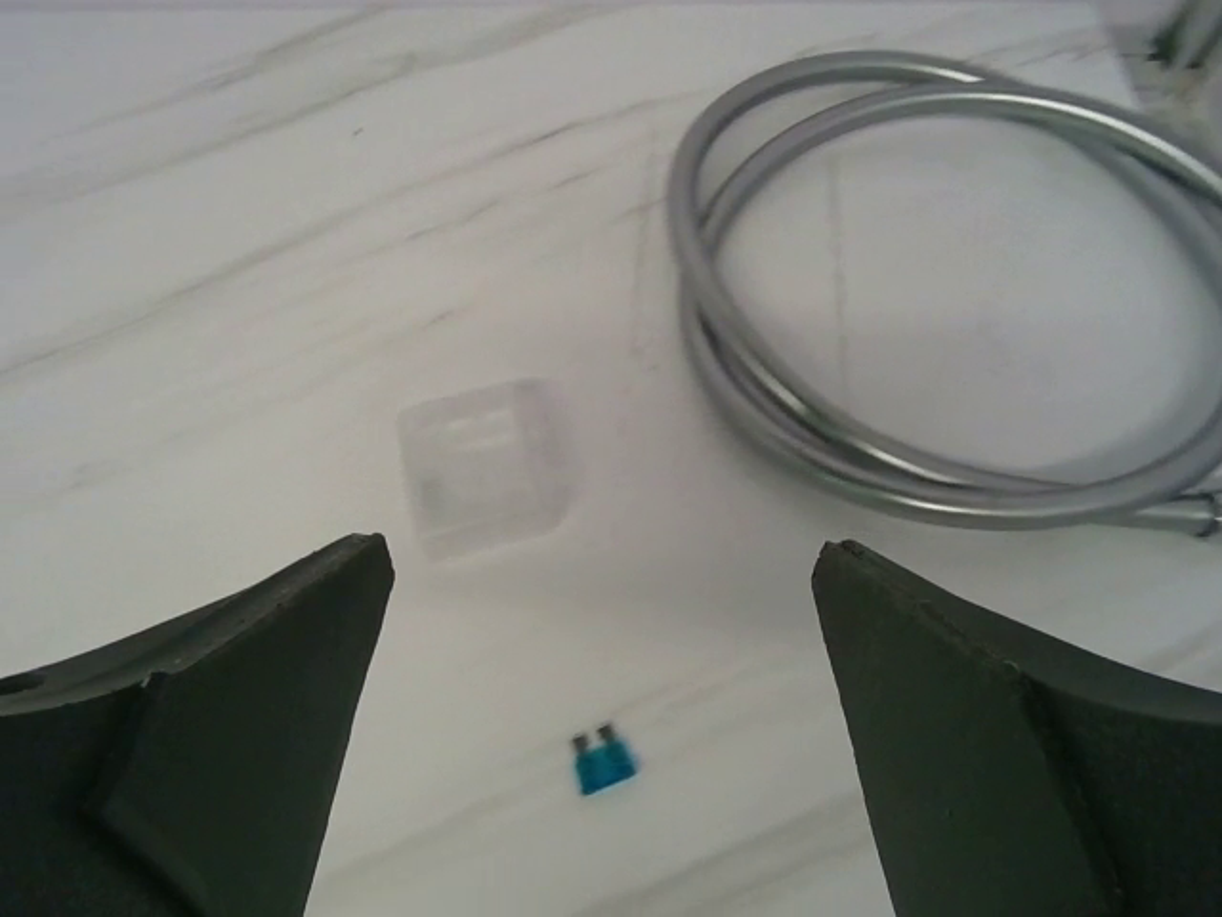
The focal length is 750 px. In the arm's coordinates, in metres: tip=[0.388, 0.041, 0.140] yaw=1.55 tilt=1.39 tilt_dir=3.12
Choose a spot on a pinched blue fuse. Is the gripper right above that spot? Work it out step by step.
Pinched blue fuse: pixel (604, 765)
Where the gripper would land: (612, 696)
Gap right in the image ≈ -0.003 m
Gap up in the image ≈ -0.023 m
Image right, in the arm's axes = (cos(yaw), sin(yaw)) = (cos(1.55), sin(1.55)) = (0.021, 1.000)
Image up, in the arm's axes = (-sin(yaw), cos(yaw)) = (-1.000, 0.021)
Move = gap right × image right + gap up × image up = -0.003 × (0.021, 1.000) + (-0.023) × (-1.000, 0.021) = (0.023, -0.003) m
New position = tip + move = (0.388, 0.041) + (0.023, -0.003) = (0.411, 0.038) m
Distance to move = √(0.023² + (-0.003)²) = 0.023 m
Lined up (within 0.02 m)? 0.023 ≥ 0.02, so no
